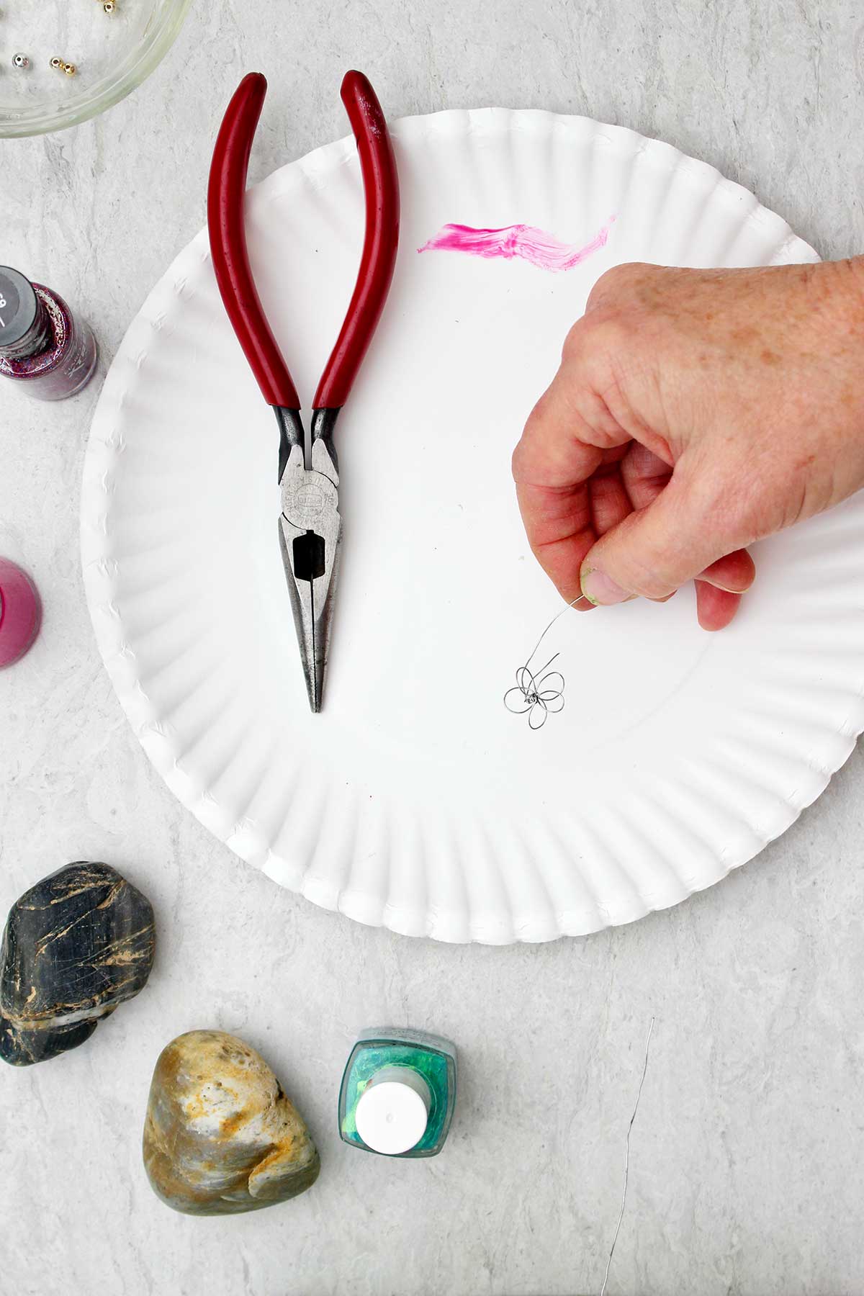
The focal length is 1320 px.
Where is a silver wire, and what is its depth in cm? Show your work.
Location: (536, 683)
Opposite edges: (528, 727), (578, 595)
Size in the image = √((578 - 528)² + (727 - 595)²) = 141 px
Actual size ≈ 3.8 cm
Distance from the camera = focal length × actual size / size in the image = 1320 × 3.8 / 141 = 35.6 cm
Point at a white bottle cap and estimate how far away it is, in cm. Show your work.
Location: (394, 1111)
Opposite edges: (381, 1151), (407, 1067)
Size in the image = √((407 - 381)² + (1151 - 1067)²) = 88 px
Actual size ≈ 2.2 cm
Distance from the camera = focal length × actual size / size in the image = 1320 × 2.2 / 88 = 33.0 cm
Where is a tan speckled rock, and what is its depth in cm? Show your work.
Location: (223, 1129)
Opposite edges: (173, 1041), (267, 1205)
Size in the image = √((267 - 173)² + (1205 - 1041)²) = 189 px
Actual size ≈ 5.0 cm
Distance from the camera = focal length × actual size / size in the image = 1320 × 5.0 / 189 = 34.9 cm
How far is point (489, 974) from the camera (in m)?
0.36
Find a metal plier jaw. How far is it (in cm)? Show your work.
Location: (312, 552)
Opposite edges: (312, 433), (315, 711)
Size in the image = √((315 - 312)² + (711 - 433)²) = 278 px
Actual size ≈ 7.2 cm
Distance from the camera = focal length × actual size / size in the image = 1320 × 7.2 / 278 = 34.2 cm
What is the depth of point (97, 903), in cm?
35.6
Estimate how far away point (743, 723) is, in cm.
35.4
